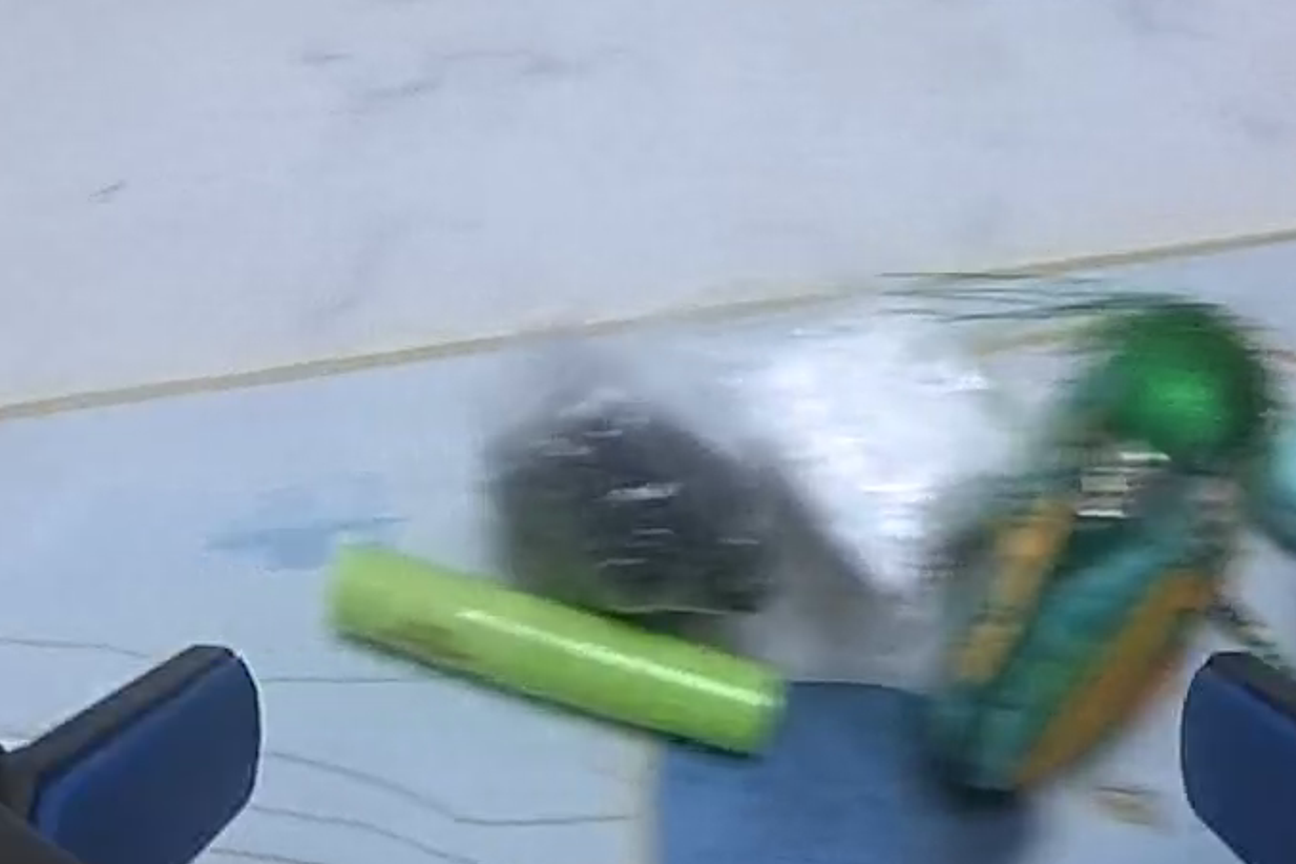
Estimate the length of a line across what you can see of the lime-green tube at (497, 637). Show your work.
Physical size ≈ 8.4 cm
Edge pixels: (325, 584), (777, 724)
Size in pixels = √((777 − 325)² + (724 − 584)²) = 473 px
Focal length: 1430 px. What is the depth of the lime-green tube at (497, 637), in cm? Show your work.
Distance from the camera = focal length × physical size ÷ size in pixels = 1430 × 8.4 ÷ 473 = 25.4 cm
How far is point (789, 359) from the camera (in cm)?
25.9
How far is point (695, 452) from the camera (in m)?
0.245
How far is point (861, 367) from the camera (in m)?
0.262
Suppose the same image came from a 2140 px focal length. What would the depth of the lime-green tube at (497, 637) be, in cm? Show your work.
Distance from the camera = focal length × physical size ÷ size in pixels = 2140 × 8.4 ÷ 473 = 38.0 cm
